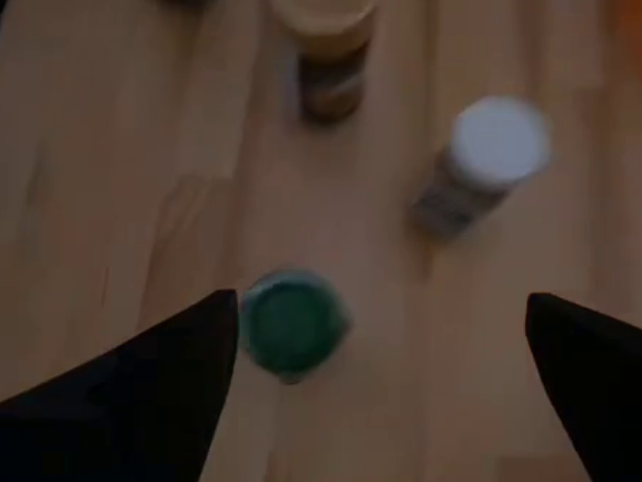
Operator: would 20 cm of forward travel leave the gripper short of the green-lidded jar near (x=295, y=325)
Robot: No.
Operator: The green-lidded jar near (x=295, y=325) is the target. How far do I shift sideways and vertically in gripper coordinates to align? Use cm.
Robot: Go 3.2 cm left and 5.0 cm down.
